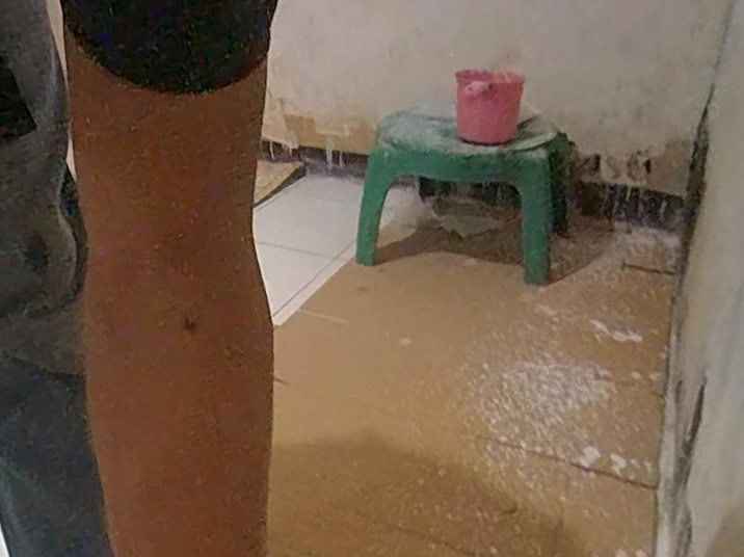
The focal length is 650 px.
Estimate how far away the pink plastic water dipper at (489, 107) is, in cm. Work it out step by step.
Edges: (489, 69), (489, 145)
True span ≈ 14.1 cm
Span in the image = 145 − 69 = 76 px
Distance = focal length × true span / span in the image = 650 × 14.1 / 76 = 120.6 cm
